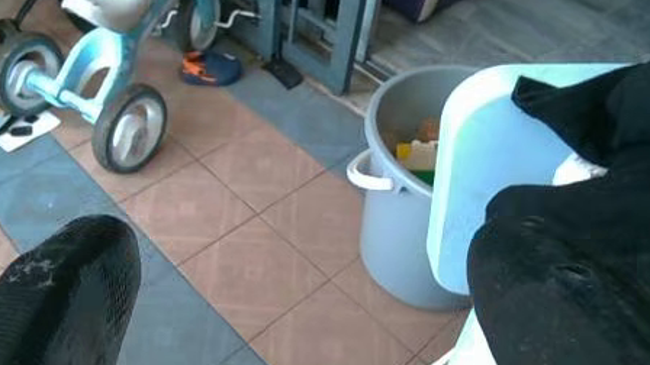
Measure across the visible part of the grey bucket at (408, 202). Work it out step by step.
Actual size: about 37.6 cm
Endpoints: (405, 302), (413, 70)
Apparent size = sqrt((413 - 405)^2 + (302 - 70)^2) = 232 px
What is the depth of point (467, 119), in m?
0.35
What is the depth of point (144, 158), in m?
1.14
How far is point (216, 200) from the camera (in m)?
1.12
